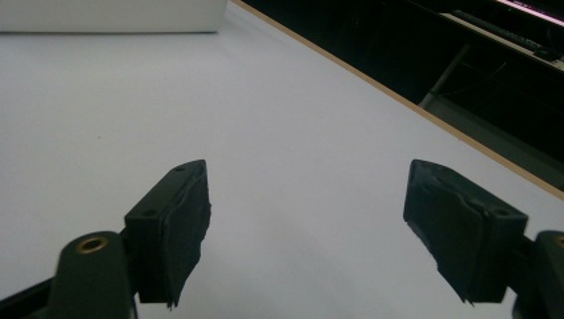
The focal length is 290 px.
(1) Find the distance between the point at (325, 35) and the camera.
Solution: That's 1550 millimeters.
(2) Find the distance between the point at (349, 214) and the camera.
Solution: That's 221 millimeters.
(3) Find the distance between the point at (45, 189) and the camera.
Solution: That's 158 millimeters.
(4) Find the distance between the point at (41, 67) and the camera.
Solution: That's 236 millimeters.
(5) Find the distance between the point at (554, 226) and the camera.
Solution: That's 302 millimeters.
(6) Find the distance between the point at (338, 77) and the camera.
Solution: That's 438 millimeters.
